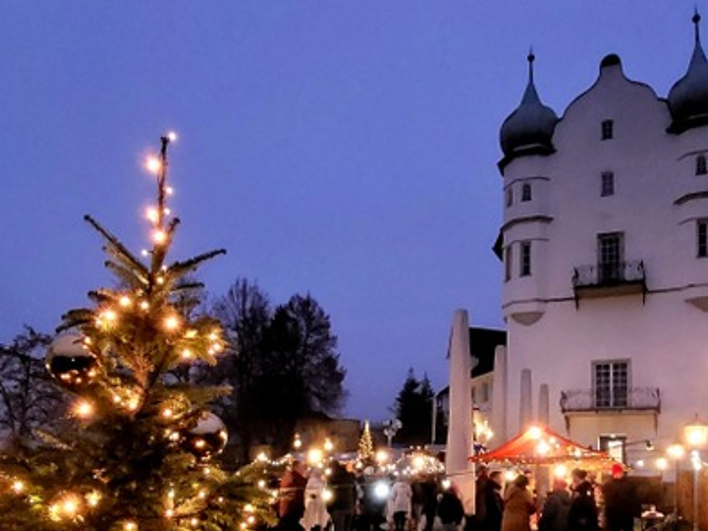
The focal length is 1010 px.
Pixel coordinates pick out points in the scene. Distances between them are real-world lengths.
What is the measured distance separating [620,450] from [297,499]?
20.1m

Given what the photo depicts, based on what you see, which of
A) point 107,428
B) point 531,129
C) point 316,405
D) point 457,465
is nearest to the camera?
point 107,428

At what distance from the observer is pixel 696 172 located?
1526 inches

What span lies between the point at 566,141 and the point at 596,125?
138cm

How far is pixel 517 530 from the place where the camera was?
573 inches

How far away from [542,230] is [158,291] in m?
35.7

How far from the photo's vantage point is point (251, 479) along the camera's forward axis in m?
6.94

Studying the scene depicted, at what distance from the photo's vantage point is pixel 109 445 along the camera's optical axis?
642 centimetres

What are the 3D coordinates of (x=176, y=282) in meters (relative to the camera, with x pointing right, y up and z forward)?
(-1.24, -0.12, 6.97)

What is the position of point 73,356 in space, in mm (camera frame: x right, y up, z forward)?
(-1836, -596, 6540)

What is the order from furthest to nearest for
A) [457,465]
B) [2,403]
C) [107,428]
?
1. [2,403]
2. [457,465]
3. [107,428]

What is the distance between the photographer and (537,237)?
4122 cm

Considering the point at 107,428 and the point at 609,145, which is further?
the point at 609,145

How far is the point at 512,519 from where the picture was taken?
14555 mm

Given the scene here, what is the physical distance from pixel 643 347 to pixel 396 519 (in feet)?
59.3

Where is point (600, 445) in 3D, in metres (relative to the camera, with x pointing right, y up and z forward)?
(9.47, -6.91, 39.01)

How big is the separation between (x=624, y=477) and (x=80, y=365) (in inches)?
514

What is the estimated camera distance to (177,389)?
22.3 feet

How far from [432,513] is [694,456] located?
586cm

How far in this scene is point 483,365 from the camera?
55.4 metres

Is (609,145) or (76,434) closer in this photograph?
(76,434)

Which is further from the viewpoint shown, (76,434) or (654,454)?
(654,454)

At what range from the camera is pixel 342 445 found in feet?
191
